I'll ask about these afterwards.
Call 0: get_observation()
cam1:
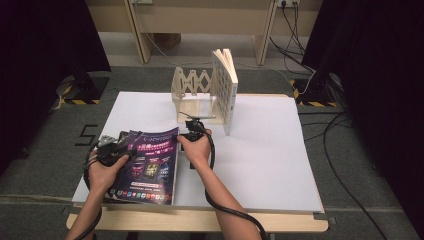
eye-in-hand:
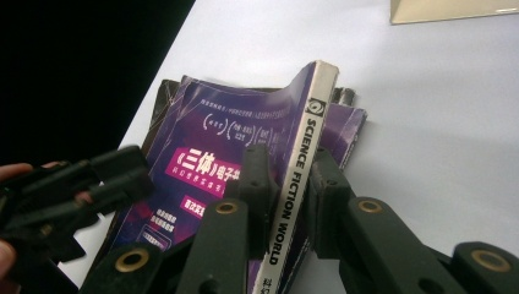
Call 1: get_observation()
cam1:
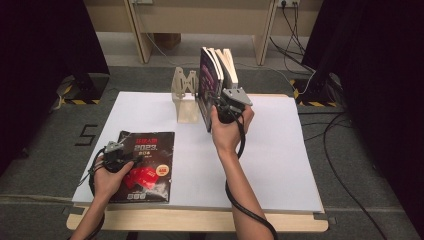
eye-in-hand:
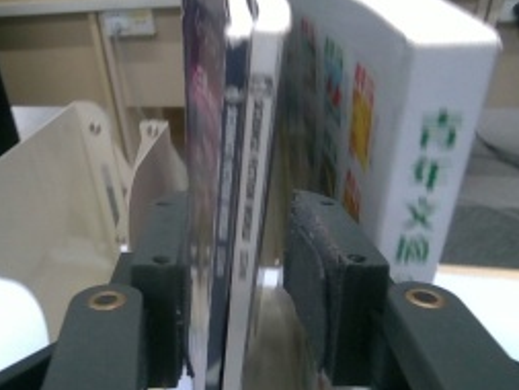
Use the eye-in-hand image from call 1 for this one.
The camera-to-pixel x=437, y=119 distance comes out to 101 mm.
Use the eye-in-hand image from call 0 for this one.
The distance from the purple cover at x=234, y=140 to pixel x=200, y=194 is 42 mm.
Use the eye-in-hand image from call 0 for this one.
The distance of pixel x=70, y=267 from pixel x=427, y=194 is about 347 mm.
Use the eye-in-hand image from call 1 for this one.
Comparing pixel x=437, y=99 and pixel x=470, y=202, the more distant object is pixel x=470, y=202.
